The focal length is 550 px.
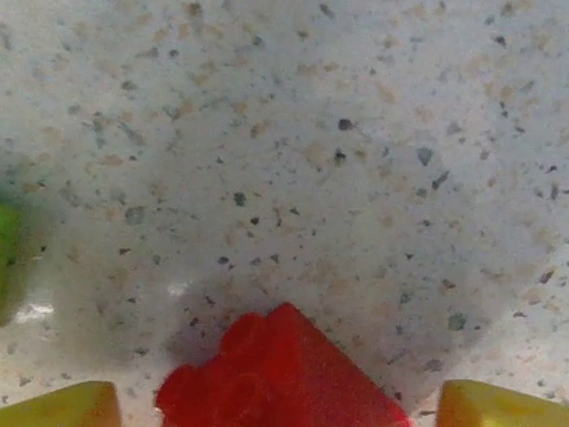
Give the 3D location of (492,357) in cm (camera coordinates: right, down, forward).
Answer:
(4.1, 2.8, 10.7)

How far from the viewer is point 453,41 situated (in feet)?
0.276

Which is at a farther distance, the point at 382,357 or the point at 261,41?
the point at 382,357

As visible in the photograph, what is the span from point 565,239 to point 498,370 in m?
0.029

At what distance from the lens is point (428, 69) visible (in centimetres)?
8.5

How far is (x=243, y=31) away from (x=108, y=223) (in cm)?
3.9

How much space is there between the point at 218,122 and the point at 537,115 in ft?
0.170

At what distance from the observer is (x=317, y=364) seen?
89 mm

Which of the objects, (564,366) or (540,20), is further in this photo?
(564,366)

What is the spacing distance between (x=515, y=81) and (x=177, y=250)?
6.2 centimetres

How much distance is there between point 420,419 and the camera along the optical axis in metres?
0.112

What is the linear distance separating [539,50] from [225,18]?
0.161ft

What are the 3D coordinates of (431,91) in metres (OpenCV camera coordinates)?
(0.023, -0.019, 0.087)

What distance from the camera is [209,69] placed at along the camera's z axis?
83 millimetres

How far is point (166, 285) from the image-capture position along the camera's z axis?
9.7 centimetres

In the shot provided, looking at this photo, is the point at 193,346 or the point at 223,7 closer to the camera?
the point at 223,7

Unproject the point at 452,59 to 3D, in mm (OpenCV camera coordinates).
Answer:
(26, -24, 85)

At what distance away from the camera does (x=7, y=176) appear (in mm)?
87

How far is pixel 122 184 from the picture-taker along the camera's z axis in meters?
0.089

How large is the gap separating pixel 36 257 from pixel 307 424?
54 millimetres

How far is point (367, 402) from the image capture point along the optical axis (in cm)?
9.6
